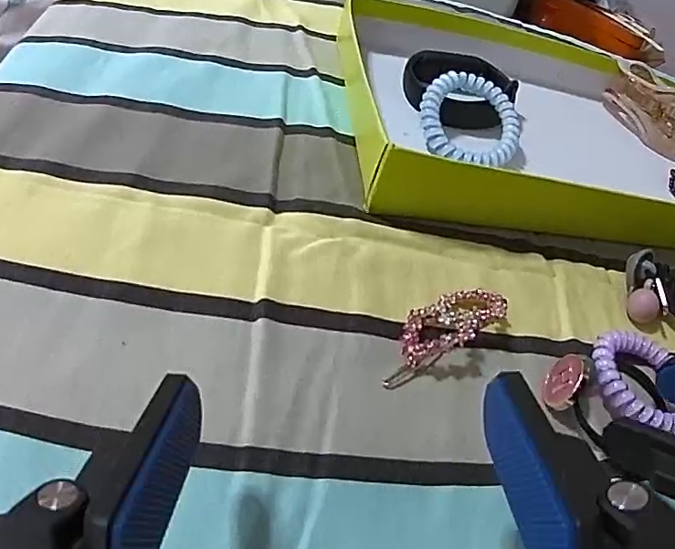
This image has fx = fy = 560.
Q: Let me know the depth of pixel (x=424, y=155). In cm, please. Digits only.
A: 20.3
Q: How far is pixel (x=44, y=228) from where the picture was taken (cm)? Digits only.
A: 18.4
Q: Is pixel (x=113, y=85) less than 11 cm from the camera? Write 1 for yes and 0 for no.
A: 0
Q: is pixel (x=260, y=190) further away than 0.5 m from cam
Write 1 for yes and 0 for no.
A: 0
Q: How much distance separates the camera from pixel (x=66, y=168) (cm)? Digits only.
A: 20.4
